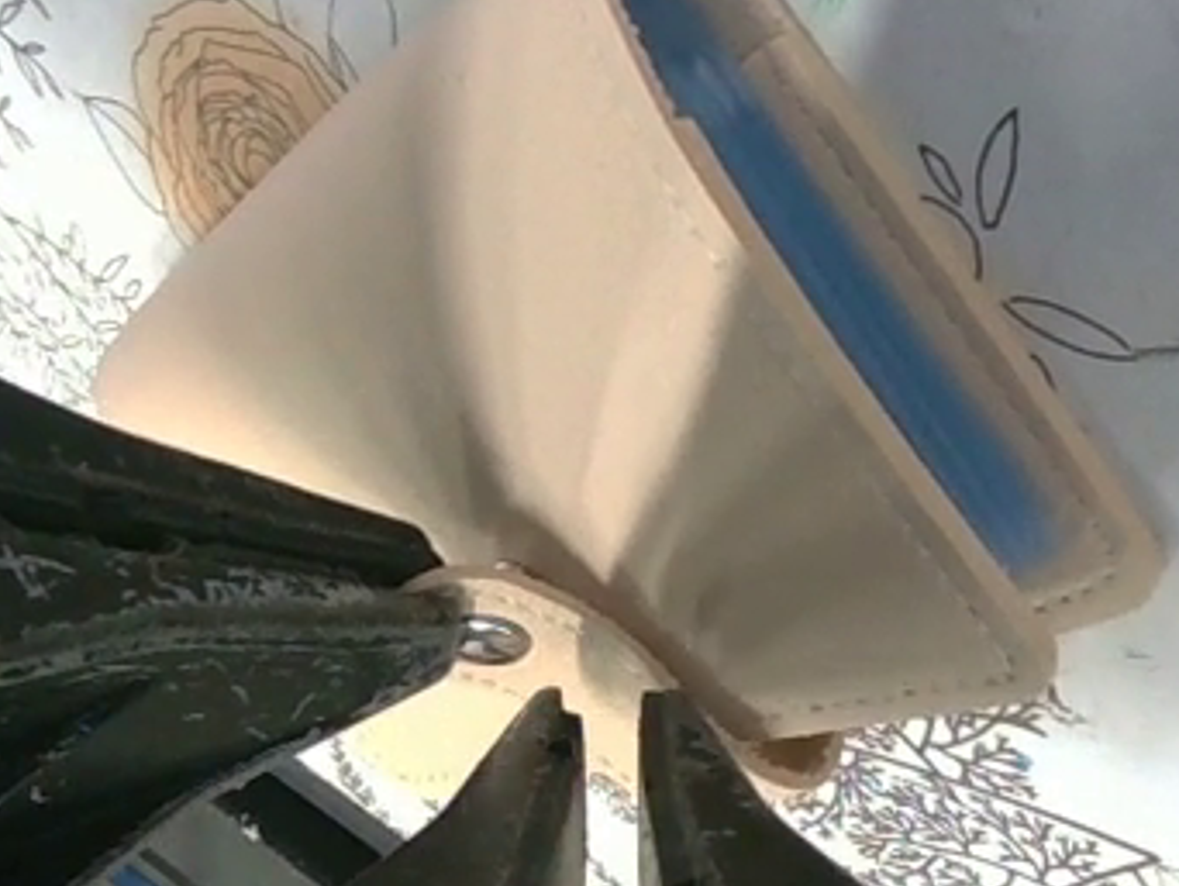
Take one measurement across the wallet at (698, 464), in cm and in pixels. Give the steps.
True span: about 7.6 cm
Endpoints: (346, 98), (936, 712)
Apparent span = sqrt((936 - 346)^2 + (712 - 98)^2) = 852 px
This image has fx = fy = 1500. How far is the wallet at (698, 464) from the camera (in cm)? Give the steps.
Depth = focal length * true span / apparent span = 1500 * 7.6 / 852 = 13.4 cm
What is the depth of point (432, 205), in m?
0.131
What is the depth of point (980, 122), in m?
0.115
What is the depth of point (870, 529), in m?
0.124
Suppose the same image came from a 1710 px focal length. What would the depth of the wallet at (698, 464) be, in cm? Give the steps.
Depth = focal length * true span / apparent span = 1710 * 7.6 / 852 = 15.3 cm
